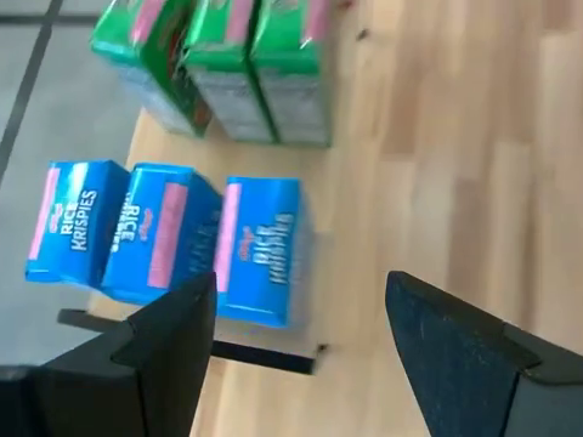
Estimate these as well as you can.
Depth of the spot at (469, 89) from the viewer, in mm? 483mm
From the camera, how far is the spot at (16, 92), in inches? 68.2in
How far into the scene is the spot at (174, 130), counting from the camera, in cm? 35.3cm
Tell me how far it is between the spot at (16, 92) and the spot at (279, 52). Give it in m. 2.027m
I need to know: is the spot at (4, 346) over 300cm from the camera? no
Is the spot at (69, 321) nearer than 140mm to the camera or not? no
